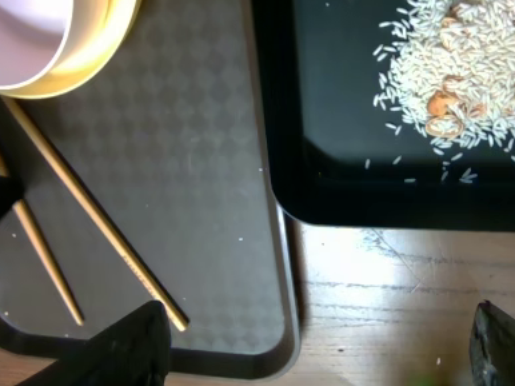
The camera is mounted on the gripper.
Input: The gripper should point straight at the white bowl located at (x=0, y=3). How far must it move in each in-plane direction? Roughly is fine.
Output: 19 centimetres left and 6 centimetres up to line up with the white bowl.
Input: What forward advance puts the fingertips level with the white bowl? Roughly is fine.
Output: Around 21 centimetres forward.
